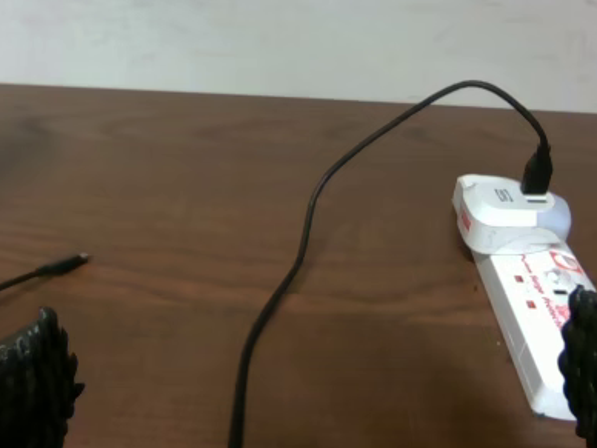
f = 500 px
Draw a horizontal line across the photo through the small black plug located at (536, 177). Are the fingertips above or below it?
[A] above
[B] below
[B] below
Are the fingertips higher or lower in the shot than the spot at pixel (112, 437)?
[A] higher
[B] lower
[A] higher
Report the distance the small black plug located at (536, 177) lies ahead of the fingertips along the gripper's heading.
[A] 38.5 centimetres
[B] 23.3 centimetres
[B] 23.3 centimetres
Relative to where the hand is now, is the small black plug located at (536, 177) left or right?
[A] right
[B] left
[A] right
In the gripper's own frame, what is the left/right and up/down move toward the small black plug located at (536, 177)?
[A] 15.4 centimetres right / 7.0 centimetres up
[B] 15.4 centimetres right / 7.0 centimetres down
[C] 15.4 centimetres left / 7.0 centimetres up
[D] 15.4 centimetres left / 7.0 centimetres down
[B] 15.4 centimetres right / 7.0 centimetres down
